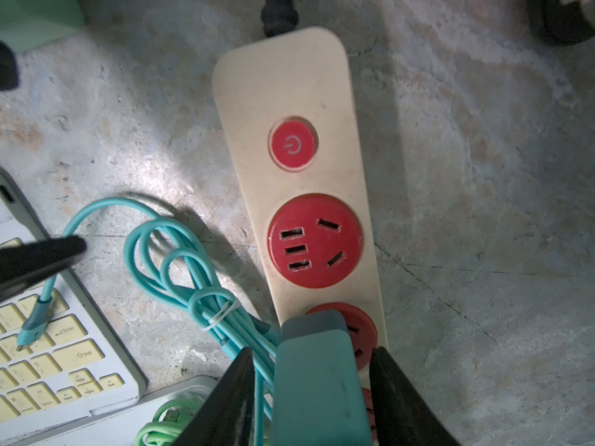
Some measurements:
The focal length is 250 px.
Which way in the frame, right or left, does the yellow keyboard @ 12,392 need to be nudged to align with the gripper?
(1) right
(2) left

(1)

The power strip @ 282,81 remains still. In the picture, must the yellow keyboard @ 12,392 travel down or up to get to it?
(1) up
(2) down

(1)

Given that the power strip @ 282,81 won't move, must the yellow keyboard @ 12,392 go left or right to reach it?
(1) left
(2) right

(2)

